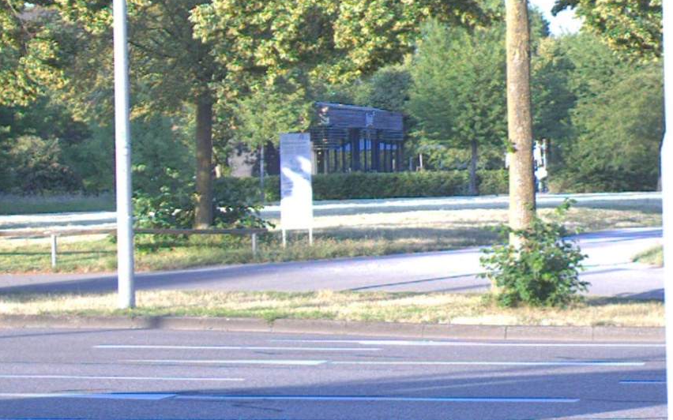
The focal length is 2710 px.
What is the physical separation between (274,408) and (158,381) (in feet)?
10.5

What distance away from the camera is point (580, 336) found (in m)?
28.1

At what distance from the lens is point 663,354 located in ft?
83.4

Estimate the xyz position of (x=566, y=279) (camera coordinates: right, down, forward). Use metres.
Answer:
(2.59, 0.77, 30.40)

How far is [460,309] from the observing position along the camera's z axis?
31.4 metres

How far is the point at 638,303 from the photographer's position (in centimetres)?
3251

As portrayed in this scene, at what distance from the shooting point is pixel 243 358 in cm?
2531

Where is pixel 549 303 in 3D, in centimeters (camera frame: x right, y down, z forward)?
(240, 105, 3054)

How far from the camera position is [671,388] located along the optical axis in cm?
2070

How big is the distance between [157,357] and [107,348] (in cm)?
175

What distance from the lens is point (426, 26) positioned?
103 feet

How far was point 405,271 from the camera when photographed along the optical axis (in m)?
39.5

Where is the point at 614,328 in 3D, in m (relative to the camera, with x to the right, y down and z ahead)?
(2.89, 1.22, 28.01)

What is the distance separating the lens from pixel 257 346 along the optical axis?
27108 millimetres

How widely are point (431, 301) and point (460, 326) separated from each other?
4.51m
